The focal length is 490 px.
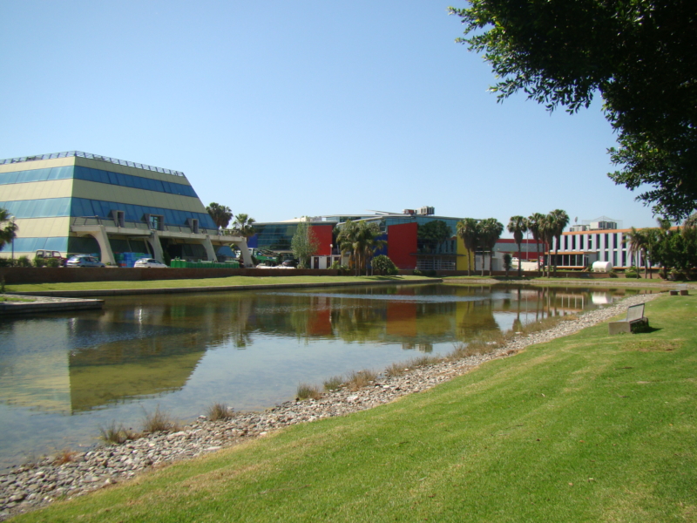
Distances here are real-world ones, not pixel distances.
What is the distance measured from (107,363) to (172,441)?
9060 millimetres

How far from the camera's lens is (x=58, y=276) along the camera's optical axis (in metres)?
40.8

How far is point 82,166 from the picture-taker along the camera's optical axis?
59875 mm

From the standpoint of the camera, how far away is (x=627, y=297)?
47.7 meters

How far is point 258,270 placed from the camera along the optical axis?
64.4 metres

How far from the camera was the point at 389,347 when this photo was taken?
69.6 feet

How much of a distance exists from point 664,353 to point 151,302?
34.2 m

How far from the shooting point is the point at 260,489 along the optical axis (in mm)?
5723

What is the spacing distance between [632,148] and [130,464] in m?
10.8

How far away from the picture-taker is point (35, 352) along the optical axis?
18.5 m

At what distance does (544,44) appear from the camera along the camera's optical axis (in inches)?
301

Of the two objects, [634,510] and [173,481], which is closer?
[634,510]

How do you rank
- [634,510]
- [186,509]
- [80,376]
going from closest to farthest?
1. [634,510]
2. [186,509]
3. [80,376]

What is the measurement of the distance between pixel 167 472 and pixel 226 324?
20.5m

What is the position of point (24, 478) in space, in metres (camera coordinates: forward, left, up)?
(7.88, 5.21, -3.49)

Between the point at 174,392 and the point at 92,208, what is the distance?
51.9m

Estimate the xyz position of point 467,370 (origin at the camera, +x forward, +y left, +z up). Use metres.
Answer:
(14.48, -3.52, -3.24)

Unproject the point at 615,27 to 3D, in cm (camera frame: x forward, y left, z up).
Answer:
(744, -406, 356)

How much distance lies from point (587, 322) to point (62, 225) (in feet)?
176

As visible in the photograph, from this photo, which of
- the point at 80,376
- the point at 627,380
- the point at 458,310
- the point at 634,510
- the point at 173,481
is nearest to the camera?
the point at 634,510

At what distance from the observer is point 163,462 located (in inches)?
324

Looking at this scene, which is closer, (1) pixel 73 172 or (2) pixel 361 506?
(2) pixel 361 506

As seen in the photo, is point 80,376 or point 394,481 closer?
point 394,481
